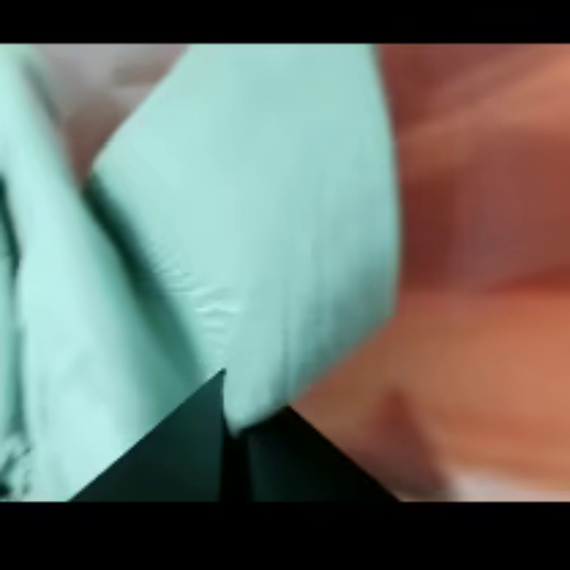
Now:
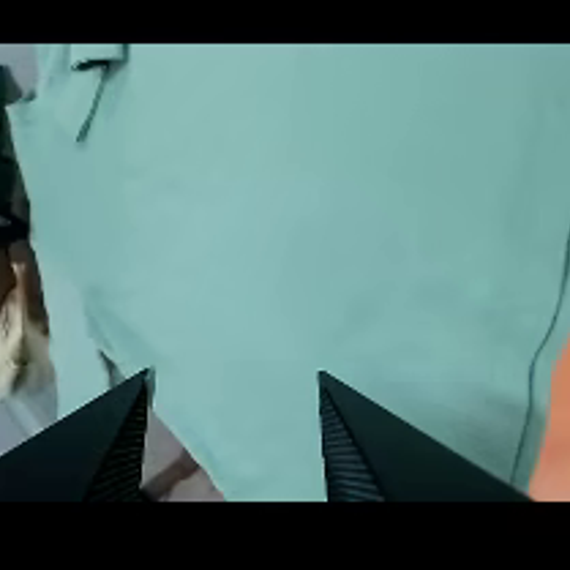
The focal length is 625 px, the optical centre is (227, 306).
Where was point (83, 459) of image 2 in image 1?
on the gripper
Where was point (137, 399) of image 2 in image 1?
on the gripper
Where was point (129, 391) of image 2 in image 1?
on the gripper
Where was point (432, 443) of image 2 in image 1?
on the gripper
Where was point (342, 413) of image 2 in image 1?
on the gripper
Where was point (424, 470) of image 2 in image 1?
on the gripper
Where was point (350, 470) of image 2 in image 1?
on the gripper
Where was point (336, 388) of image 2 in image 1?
on the gripper
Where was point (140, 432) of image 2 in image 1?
on the gripper
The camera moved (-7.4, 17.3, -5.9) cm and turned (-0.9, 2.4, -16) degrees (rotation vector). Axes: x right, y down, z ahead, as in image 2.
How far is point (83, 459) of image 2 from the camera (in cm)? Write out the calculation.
Same point in image 1: it moves with the camera, so can't triangulate
Estimated depth ≈ 11.4 cm
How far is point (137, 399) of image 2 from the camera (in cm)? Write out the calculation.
Same point in image 1: it moves with the camera, so can't triangulate
Estimated depth ≈ 14.7 cm
